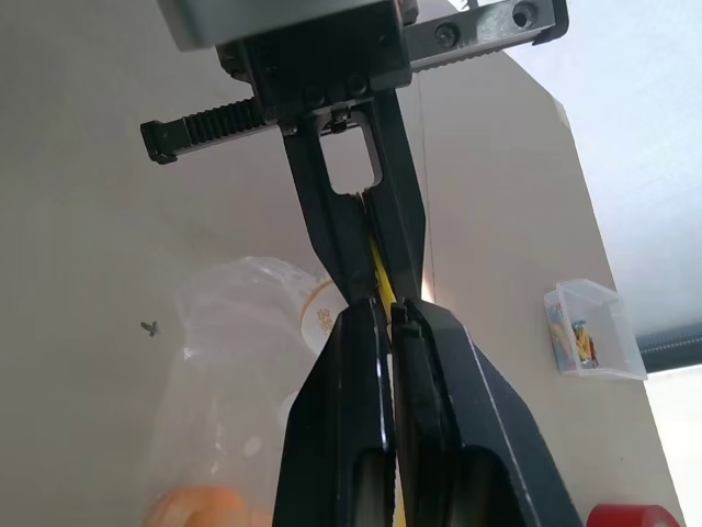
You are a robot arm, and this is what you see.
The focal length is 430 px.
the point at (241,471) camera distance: 21 cm
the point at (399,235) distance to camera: 12 cm
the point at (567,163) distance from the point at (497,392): 78 cm
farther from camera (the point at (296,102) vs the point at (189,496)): The point at (189,496)
